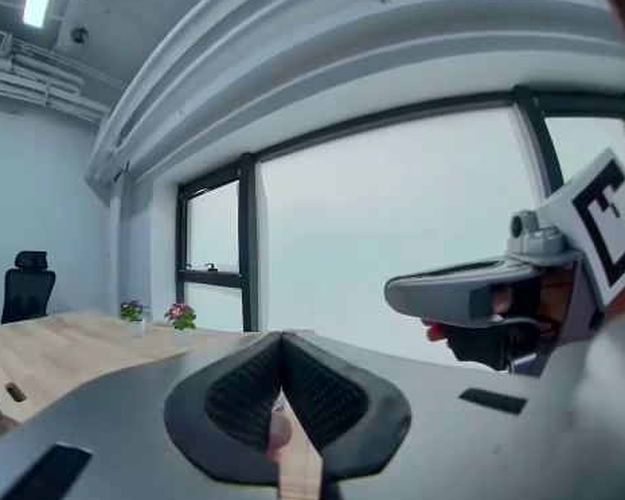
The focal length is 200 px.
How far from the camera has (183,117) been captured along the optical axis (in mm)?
1048

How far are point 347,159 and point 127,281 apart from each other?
2561mm

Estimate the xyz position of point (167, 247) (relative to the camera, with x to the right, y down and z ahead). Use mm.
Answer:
(-1354, -1, 1607)

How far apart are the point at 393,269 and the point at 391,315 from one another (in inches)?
9.17

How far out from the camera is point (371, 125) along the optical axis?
0.998 meters

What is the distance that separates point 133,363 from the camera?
0.428 m

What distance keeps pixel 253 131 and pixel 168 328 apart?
115.8 cm

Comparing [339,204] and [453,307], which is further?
[339,204]

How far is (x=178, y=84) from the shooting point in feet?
2.478

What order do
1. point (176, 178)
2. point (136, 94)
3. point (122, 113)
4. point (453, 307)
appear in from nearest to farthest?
1. point (453, 307)
2. point (136, 94)
3. point (122, 113)
4. point (176, 178)

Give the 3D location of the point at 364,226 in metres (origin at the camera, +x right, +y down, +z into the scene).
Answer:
(0.279, -0.122, 1.074)

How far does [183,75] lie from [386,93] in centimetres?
106.2

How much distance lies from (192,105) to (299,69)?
727mm

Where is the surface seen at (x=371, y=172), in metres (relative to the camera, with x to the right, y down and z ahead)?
(0.326, -0.409, 1.048)

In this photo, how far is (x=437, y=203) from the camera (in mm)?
918

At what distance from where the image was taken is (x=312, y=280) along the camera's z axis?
1.204 meters

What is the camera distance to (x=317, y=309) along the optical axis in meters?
1.192

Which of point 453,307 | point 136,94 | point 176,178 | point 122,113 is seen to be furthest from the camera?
point 176,178

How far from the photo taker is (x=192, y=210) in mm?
1703

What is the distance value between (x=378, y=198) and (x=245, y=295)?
1.005 meters

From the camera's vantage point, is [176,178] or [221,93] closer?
[221,93]

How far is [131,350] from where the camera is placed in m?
0.496

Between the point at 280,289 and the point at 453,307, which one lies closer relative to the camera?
the point at 453,307
